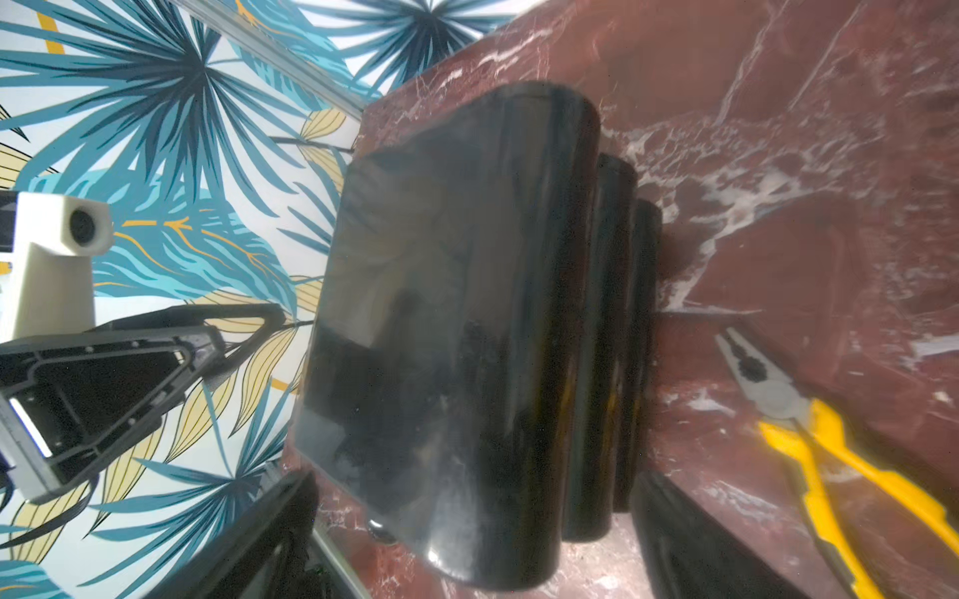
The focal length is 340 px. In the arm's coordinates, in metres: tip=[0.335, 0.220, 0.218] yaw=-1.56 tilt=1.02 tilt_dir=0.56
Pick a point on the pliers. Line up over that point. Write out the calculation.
Pliers: at (800, 421)
Spot straight below the gripper: (547, 472)
Offset right in the picture ≈ 0.079 m
Offset up in the picture ≈ 0.019 m
Picture right, in the arm's axes = (cos(yaw), sin(yaw)) = (cos(-1.56), sin(-1.56)) = (0.011, -1.000)
Picture up, in the arm's axes = (-sin(yaw), cos(yaw)) = (1.000, 0.011)
Move = offset right × picture right + offset up × picture up = 0.079 × (0.011, -1.000) + 0.019 × (1.000, 0.011) = (0.020, -0.079) m
New position = tip + move = (0.335, 0.220) + (0.020, -0.079) = (0.355, 0.141) m
Length of the move = √(0.020² + (-0.079)²) = 0.081 m
Lined up before moving (within 0.02 m)? 0.081 ≥ 0.02, so no
